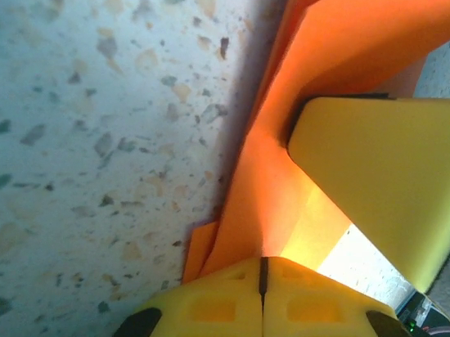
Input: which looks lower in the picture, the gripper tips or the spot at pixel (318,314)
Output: The spot at pixel (318,314)
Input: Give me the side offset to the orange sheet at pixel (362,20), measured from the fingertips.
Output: Right: 2.0 cm
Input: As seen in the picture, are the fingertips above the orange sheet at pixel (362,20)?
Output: No
